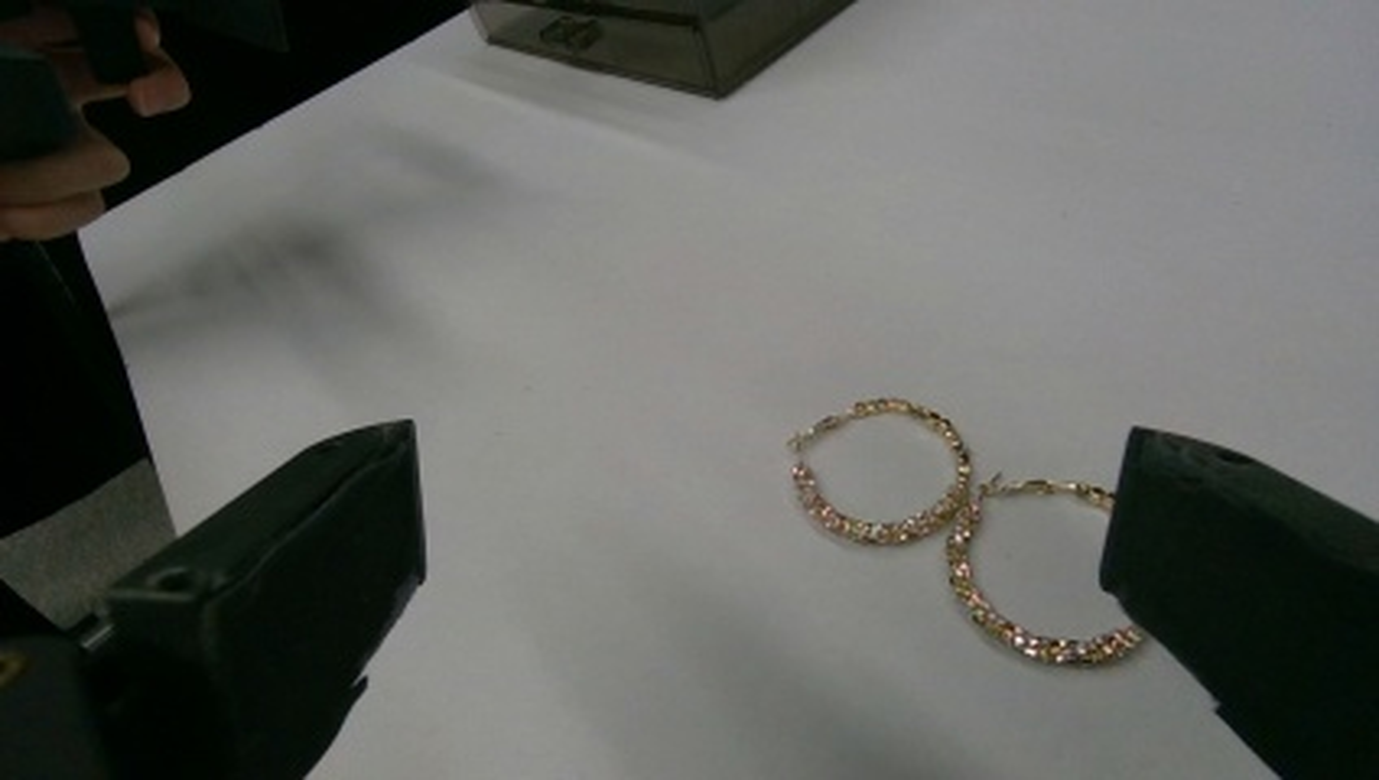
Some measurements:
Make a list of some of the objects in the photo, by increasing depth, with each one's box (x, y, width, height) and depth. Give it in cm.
1. gold hoop earring: [946, 478, 199, 188]; 13.6 cm
2. gold hoop earring: [787, 400, 185, 146]; 16.6 cm

